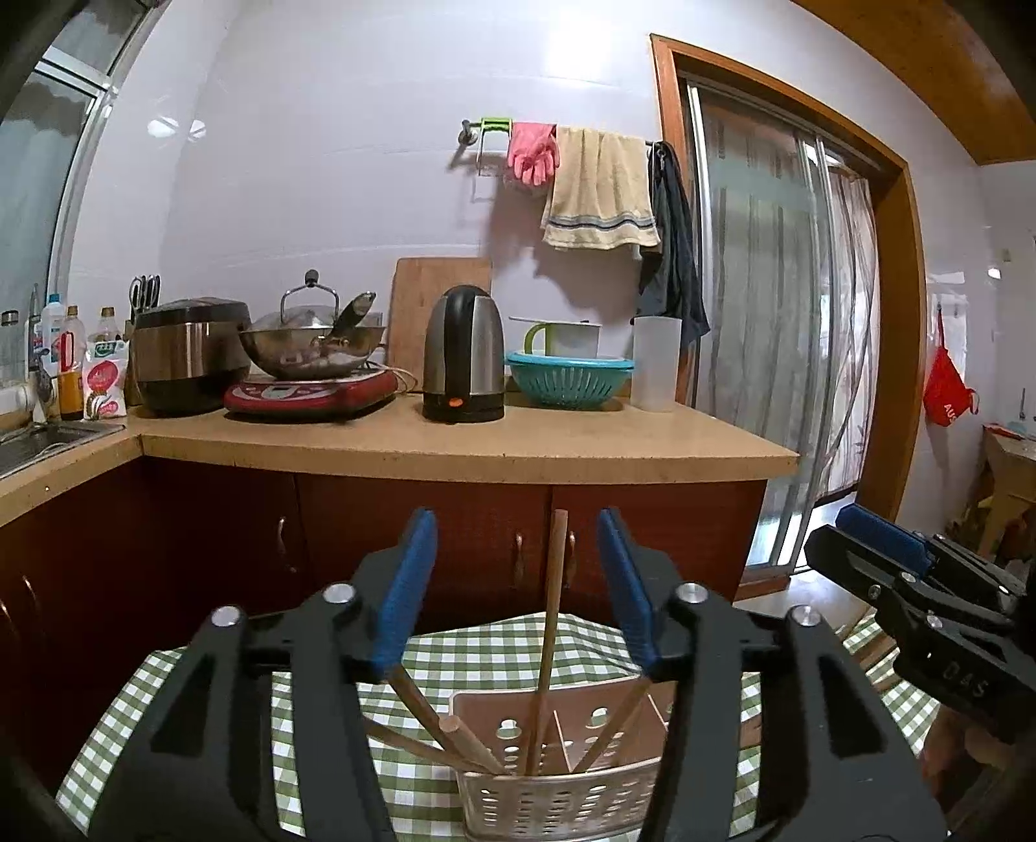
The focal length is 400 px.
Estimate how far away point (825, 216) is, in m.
1.117
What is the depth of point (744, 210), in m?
1.253
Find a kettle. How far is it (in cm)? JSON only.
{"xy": [465, 331], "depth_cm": 63.2}
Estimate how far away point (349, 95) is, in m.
0.867
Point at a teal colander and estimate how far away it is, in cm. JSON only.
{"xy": [555, 381], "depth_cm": 80.6}
